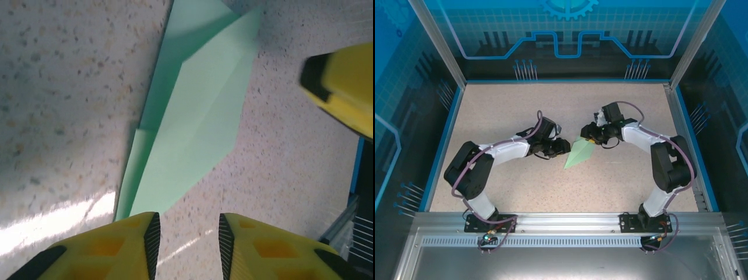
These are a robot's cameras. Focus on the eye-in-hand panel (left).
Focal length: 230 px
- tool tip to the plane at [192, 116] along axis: 9 cm
